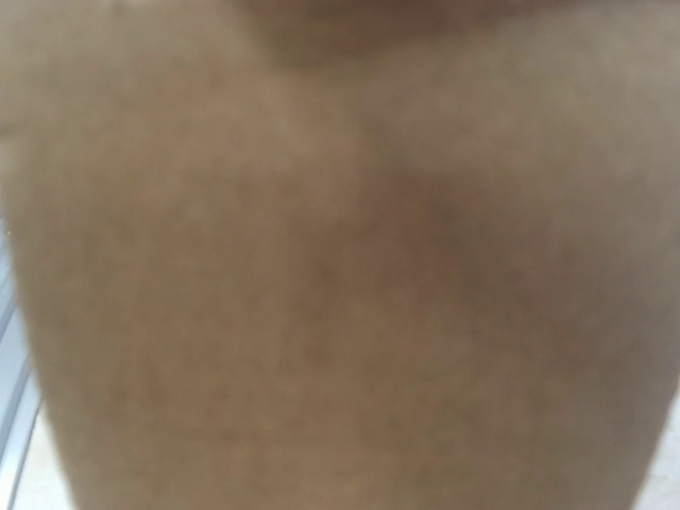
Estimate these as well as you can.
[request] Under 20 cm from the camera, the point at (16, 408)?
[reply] no
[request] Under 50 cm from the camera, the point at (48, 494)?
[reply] yes
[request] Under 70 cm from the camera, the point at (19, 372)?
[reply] yes
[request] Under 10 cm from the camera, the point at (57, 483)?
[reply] no
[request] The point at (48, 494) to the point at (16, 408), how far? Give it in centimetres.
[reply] 6.5 cm
